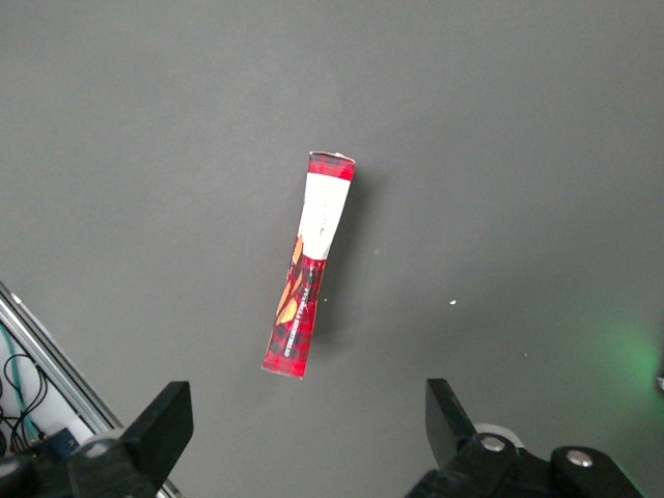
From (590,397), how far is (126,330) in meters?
0.577

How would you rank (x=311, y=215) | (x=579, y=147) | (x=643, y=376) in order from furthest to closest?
(x=643, y=376) → (x=579, y=147) → (x=311, y=215)

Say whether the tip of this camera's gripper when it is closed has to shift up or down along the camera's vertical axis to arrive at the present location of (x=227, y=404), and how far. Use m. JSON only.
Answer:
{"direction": "down", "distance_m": 0.136}

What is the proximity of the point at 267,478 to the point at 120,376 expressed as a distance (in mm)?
229

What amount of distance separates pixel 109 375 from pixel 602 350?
0.606 m

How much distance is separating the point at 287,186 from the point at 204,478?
395 mm

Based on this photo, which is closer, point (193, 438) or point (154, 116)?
point (154, 116)

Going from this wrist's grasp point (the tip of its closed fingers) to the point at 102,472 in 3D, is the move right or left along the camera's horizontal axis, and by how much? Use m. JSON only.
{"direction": "left", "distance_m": 0.043}

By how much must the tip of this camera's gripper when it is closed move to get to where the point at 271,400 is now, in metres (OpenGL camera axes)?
(-0.068, -0.131, -0.339)

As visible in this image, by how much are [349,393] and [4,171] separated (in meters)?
0.480

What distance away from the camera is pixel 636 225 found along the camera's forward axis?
454 mm

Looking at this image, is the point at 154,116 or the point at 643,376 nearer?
the point at 154,116

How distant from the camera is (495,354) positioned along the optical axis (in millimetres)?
485

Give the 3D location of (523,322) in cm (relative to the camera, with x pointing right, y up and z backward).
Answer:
(22.4, -8.0, -47.7)

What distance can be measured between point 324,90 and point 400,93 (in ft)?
0.274

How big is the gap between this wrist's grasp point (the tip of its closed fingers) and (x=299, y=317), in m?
0.205

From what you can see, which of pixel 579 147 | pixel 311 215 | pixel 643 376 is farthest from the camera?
pixel 643 376

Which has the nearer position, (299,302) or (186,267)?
(299,302)

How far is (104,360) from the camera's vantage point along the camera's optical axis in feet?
1.632

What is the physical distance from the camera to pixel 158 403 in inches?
5.05

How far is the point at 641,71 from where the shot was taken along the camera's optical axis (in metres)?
0.426

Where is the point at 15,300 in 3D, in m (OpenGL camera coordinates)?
(-0.390, -0.056, -0.487)

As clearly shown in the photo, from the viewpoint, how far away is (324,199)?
351mm

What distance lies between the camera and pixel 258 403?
0.503 meters

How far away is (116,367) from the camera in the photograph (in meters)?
0.499

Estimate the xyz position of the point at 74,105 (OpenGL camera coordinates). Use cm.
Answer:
(-29.1, 16.7, -44.6)

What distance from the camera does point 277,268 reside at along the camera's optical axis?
47.3cm
